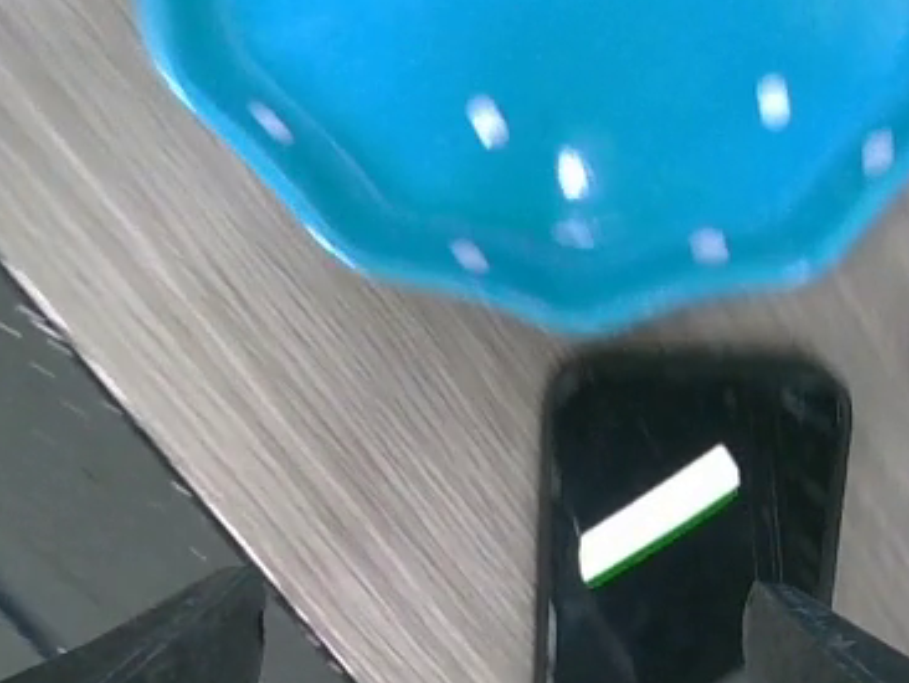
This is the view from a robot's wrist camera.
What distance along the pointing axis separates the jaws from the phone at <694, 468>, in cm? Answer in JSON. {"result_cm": 7.8}
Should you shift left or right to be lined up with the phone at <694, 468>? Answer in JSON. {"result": "right"}
